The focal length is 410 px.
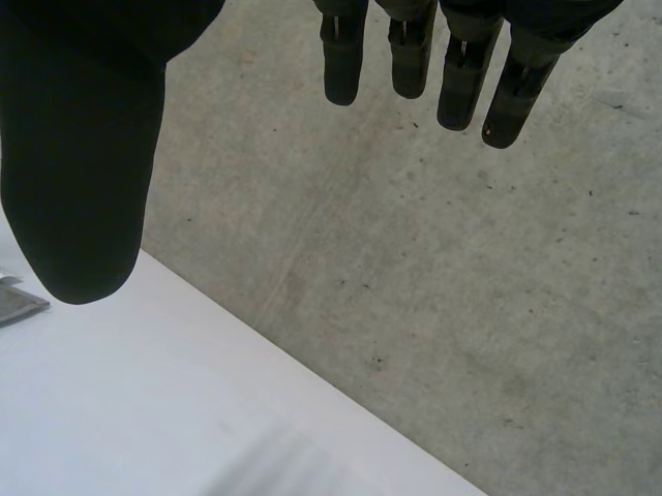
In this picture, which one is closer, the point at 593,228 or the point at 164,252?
the point at 593,228

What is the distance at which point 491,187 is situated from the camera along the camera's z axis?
1.968ft

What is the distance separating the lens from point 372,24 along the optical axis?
653mm

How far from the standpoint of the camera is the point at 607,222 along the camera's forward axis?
0.55m

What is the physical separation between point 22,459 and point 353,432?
38.6 cm

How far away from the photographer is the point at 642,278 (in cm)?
54.0

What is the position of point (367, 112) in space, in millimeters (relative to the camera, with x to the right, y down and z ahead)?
(65, -214, 658)

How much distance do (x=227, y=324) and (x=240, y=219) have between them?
185 mm

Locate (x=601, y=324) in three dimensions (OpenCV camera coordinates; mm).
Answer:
(376, 110, 554)

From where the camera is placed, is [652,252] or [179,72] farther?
[179,72]

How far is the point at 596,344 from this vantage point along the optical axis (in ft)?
1.82

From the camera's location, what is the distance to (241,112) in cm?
72.7

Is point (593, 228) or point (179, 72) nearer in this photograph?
point (593, 228)

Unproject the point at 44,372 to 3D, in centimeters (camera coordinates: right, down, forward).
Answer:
(-27.5, 12.5, 39.3)

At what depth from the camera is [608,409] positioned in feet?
1.80

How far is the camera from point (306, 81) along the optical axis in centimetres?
69.1

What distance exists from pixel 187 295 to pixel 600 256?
637 millimetres

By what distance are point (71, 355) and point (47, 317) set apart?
70mm

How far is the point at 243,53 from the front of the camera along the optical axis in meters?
0.73

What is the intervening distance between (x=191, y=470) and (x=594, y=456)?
0.53 metres

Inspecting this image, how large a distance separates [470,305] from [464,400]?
0.14 m
